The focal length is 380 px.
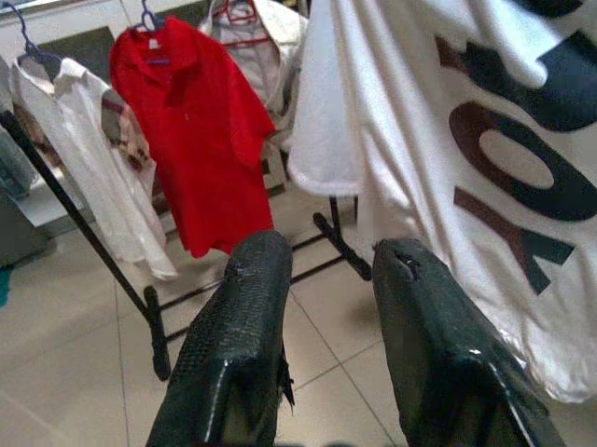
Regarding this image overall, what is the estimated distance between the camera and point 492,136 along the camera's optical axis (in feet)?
0.888

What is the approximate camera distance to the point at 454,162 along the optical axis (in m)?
0.308

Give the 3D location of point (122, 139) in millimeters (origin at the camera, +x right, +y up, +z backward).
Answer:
(-348, 162, -733)

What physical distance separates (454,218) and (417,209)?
34mm

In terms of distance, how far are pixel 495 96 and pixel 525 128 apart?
1.16 inches

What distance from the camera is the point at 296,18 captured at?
0.770 m

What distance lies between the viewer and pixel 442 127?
299mm

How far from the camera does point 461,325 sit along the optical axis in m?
0.061

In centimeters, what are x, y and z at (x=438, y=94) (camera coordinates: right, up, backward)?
(10.5, 9.8, -28.7)

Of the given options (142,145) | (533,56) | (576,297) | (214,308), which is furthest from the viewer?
(142,145)

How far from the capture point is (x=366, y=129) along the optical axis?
34.0cm

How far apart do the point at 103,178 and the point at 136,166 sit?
8.8cm

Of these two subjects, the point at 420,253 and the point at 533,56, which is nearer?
the point at 420,253

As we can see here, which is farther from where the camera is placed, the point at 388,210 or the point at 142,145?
the point at 142,145

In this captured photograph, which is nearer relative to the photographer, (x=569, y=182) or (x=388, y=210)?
(x=569, y=182)

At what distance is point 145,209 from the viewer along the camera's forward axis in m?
0.843

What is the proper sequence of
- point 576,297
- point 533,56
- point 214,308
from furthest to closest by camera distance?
1. point 576,297
2. point 533,56
3. point 214,308

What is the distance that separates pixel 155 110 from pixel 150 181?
16.5 cm

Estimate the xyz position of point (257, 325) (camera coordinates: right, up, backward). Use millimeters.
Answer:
(-7, -17, -63)

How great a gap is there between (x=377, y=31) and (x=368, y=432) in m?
0.813

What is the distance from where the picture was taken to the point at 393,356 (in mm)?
80

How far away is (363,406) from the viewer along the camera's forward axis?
857 millimetres

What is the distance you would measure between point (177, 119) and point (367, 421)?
806 millimetres
